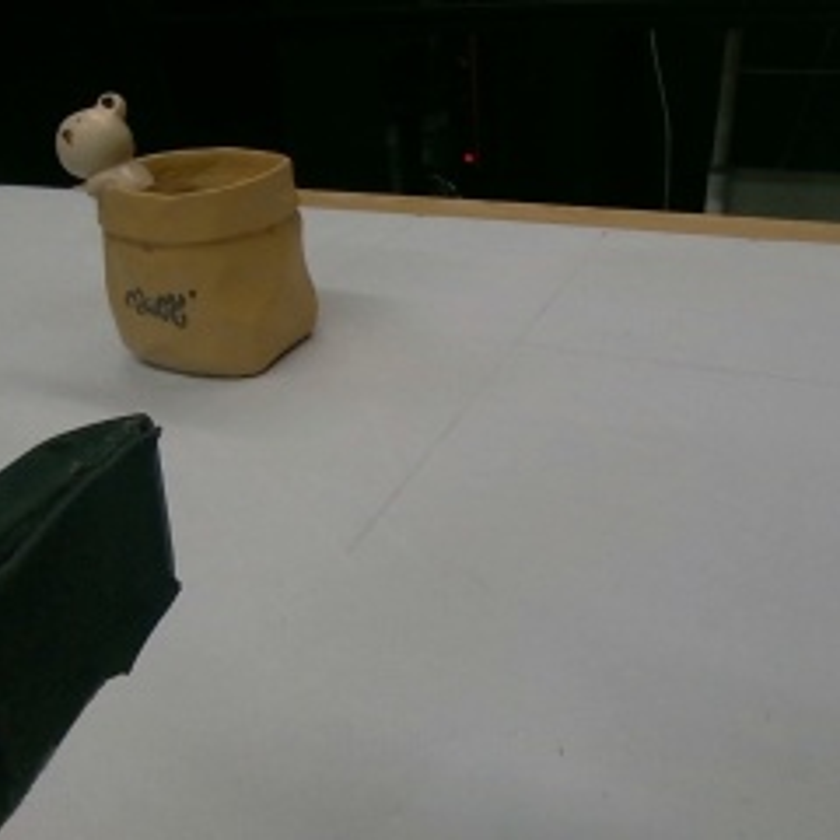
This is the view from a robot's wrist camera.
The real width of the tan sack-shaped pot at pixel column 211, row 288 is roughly 3.1 inches.
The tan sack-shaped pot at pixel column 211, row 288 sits 11.3 inches from the camera.
